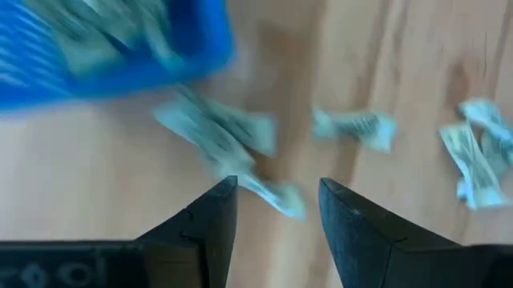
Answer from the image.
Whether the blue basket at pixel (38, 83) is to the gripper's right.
Nope
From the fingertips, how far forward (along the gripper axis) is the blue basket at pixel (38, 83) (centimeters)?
4.1 centimeters.
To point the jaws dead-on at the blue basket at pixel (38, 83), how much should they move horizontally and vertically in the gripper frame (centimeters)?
Left 12.6 centimeters; up 4.0 centimeters.
